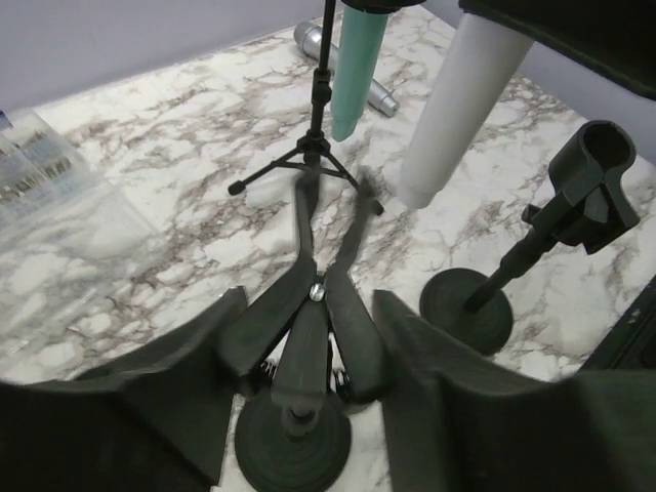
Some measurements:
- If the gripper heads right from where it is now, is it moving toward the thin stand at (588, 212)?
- Yep.
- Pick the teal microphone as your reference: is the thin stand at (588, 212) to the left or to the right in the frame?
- Right.
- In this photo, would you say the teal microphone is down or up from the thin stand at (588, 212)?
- Up.
